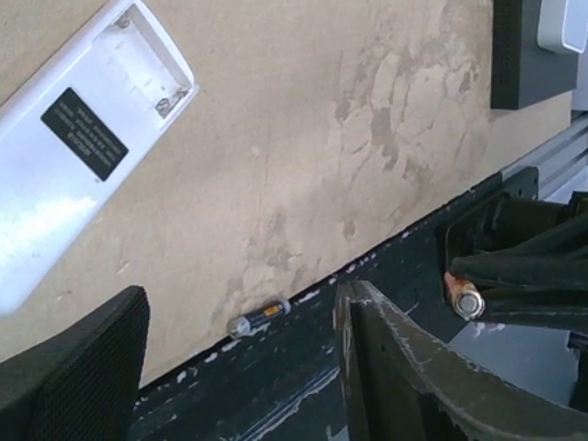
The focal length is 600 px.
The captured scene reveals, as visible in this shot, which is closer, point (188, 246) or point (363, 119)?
point (188, 246)

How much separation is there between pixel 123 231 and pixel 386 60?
225mm

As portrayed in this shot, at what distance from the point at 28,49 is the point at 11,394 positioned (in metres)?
0.18

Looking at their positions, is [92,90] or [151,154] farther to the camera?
[151,154]

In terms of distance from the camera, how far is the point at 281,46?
0.32 metres

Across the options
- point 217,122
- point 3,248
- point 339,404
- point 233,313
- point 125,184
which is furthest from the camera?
point 339,404

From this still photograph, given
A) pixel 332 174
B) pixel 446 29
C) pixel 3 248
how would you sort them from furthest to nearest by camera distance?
1. pixel 446 29
2. pixel 332 174
3. pixel 3 248

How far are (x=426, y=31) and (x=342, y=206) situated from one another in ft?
0.50

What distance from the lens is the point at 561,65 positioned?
584 millimetres

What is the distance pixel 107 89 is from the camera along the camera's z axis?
0.755 feet

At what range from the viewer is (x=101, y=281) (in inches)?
10.46

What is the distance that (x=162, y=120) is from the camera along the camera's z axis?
0.835 ft

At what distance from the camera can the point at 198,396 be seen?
1.051 feet

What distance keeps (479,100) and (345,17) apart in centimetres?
20.9

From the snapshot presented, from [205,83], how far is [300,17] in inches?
3.12

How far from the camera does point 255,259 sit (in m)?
0.34

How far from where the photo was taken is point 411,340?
0.336 feet

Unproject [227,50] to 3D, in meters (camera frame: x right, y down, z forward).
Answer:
(-0.034, -0.086, 0.295)

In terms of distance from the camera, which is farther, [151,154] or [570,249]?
[151,154]

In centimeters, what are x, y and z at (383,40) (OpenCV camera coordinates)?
(6.0, -12.1, 39.6)

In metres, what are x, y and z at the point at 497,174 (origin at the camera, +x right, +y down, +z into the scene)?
(0.195, -0.044, 0.573)

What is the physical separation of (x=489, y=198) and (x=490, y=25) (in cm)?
15.2

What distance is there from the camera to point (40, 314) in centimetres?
24.6
